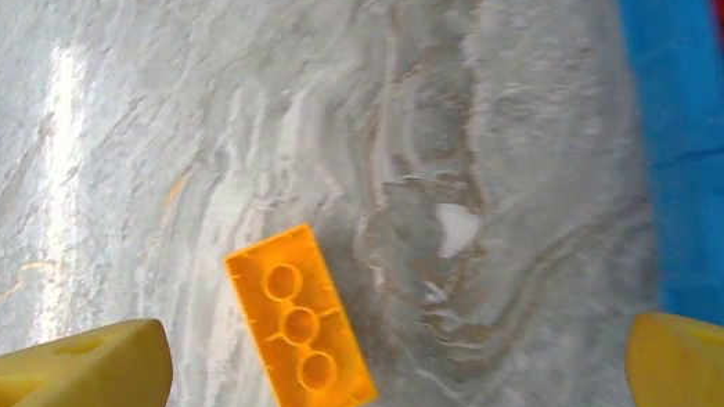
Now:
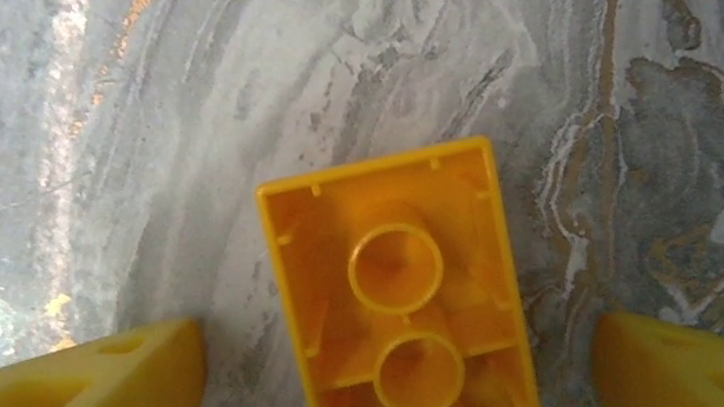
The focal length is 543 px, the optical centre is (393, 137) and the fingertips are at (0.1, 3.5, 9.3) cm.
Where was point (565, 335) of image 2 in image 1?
[382, 315]
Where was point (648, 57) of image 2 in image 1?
[389, 181]
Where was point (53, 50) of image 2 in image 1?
[132, 228]
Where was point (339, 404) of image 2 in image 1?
[269, 348]
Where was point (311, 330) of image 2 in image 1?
[252, 314]
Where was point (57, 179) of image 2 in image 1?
[136, 285]
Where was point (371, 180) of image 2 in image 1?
[268, 248]
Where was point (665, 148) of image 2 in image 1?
[408, 218]
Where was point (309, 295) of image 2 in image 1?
[249, 300]
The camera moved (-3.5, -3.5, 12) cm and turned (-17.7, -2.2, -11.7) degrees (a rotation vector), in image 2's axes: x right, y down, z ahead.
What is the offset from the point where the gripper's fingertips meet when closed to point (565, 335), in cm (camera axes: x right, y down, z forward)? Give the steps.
Same point in image 1: (382, 315)
Lens distortion: small
Corrected for the turn = (382, 315) rotated by (17.7, 2.2, 11.7) degrees = (385, 139)
Disparity in y = 139 - 335 = -196 px
Pixels from centre = 139 - 137 = 2 px
Depth = (focal length * move down - pixels from centre * move ahead) / disparity = (543 * (-3.5) - 2 * 12) / (-196) = (-1900.5 - 24) / (-196) = -1924.5 / (-196) = 9.8 cm
Right of the camera = (x - centre x) * depth / focal length = (565 - 393) * 9.8 / 543 = 3.1 cm
Down from the camera = (y - centre y) * depth / focal length = (335 - 137) * 9.8 / 543 = 3.6 cm
Offset = (right, down, depth) - fingertips = (3.1, 3.6, 9.8) - (0.1, 3.5, 9.3) = (3.0, 0.1, 0.5) cm
Between the fingers? maybe
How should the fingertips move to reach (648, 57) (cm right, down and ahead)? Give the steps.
Same point in image 1: (389, 181)
Lens distortion: small
Corrected for the turn = (389, 181) rotated by (17.7, 2.2, 11.7) degrees = (418, 13)
Disparity in x = 418 - 648 = -230 px
Pixels from centre = 418 - 393 = 25 px
Depth = (focal length * move right - pixels from centre * move ahead) / disparity = (543 * (-3.5) - 25 * 12) / (-230) = (-1900.5 - 300) / (-230) = -2200.5 / (-230) = 9.6 cm
Right of the camera = (x - centre x) * depth / focal length = (648 - 393) * 9.6 / 543 = 4.5 cm
Down from the camera = (y - centre y) * depth / focal length = (57 - 137) * 9.6 / 543 = -1.4 cm
Offset = (right, down, depth) - fingertips = (4.5, -1.4, 9.6) - (0.1, 3.5, 9.3) = (4.4, -4.9, 0.3) cm
Between the fingers? no
